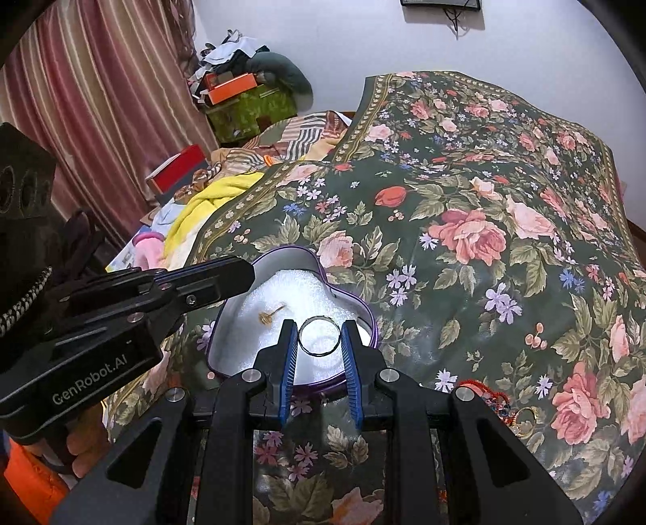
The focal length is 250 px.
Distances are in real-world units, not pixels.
distance from the spot at pixel (292, 82) to the spot at pixel (405, 66) is roughly 27.7in
From the viewpoint, the spot at pixel (133, 116) is farther than the spot at pixel (374, 78) by approximately 23.2in.
The estimated depth of the spot at pixel (292, 82) from the camera is 49.4in.
distance from the spot at pixel (469, 92) to the spot at pixel (419, 235) is roughly 23.6in
